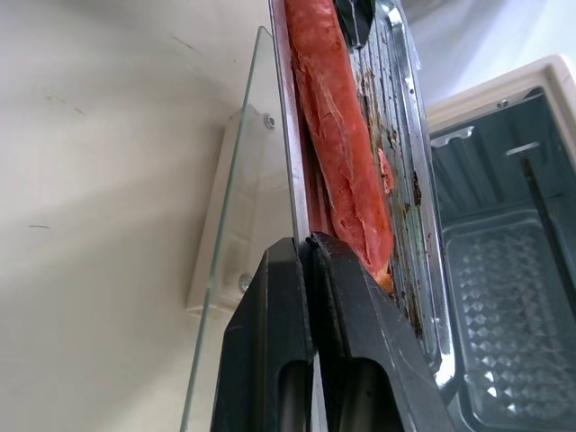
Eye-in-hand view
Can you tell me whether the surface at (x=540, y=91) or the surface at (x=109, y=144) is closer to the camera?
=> The surface at (x=109, y=144) is closest.
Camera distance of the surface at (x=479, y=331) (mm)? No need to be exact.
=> About 374mm.
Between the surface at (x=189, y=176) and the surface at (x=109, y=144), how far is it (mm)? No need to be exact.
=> I'd say 50mm.
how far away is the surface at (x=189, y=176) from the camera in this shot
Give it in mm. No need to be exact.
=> About 221mm.
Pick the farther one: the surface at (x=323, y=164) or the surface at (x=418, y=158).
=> The surface at (x=418, y=158), I'd say.
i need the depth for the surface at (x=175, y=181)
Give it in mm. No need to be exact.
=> 211mm or so.
